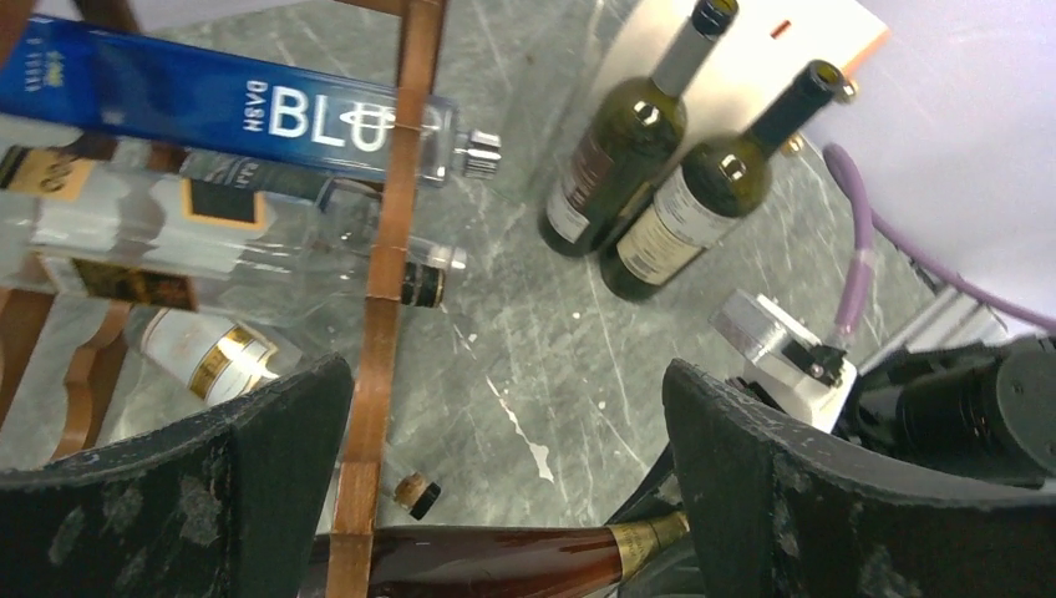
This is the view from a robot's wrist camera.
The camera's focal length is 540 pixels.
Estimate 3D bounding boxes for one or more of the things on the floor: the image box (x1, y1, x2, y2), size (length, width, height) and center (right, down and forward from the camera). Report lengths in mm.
dark green wine bottle: [599, 61, 844, 300], [65, 50, 290], [139, -75, 461] mm

